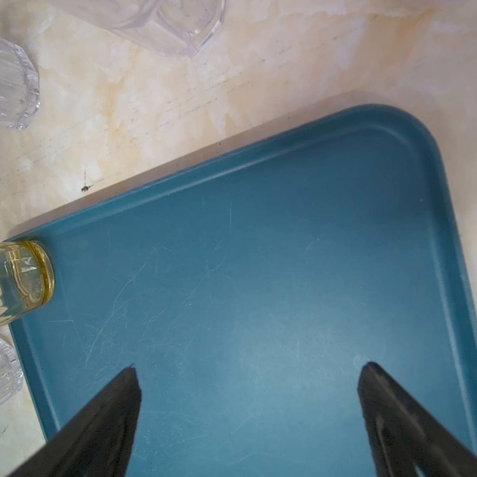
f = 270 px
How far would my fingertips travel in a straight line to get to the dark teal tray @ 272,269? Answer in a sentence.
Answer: Measured from the fingertips, the dark teal tray @ 272,269 is 3.4 in away.
